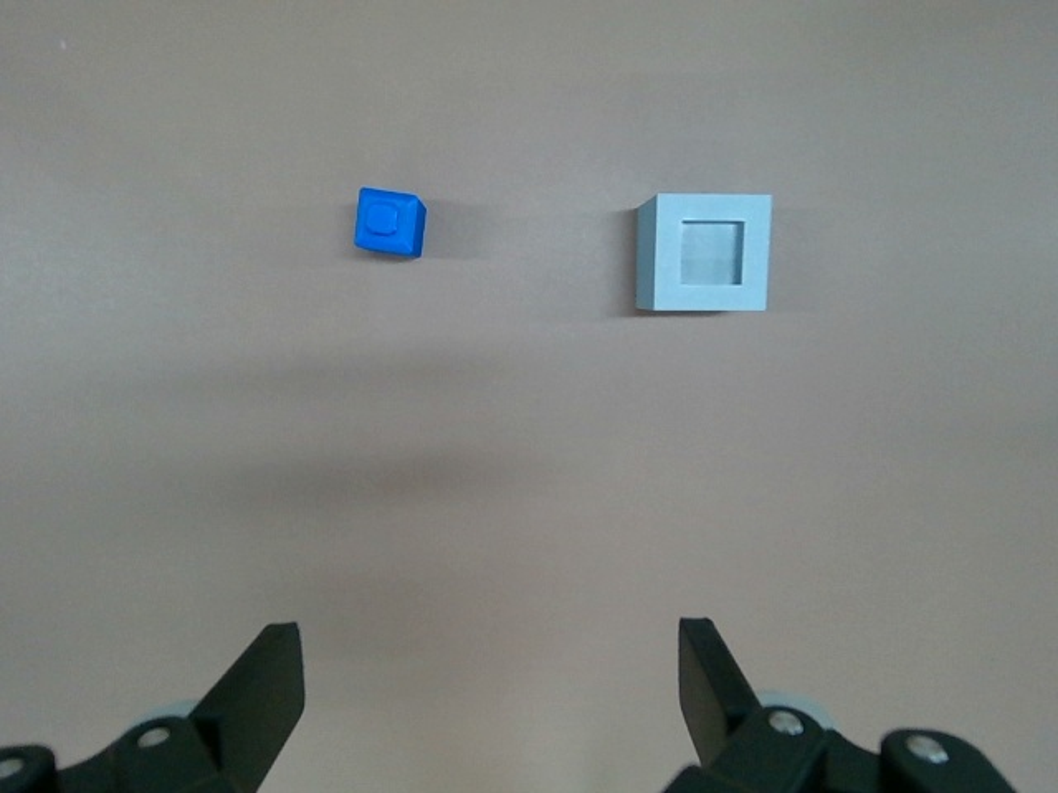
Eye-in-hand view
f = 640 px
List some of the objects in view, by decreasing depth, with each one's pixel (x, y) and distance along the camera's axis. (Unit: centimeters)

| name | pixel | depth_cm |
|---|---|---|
| blue cube | [696, 251] | 50.1 |
| blue cube | [386, 222] | 48.9 |

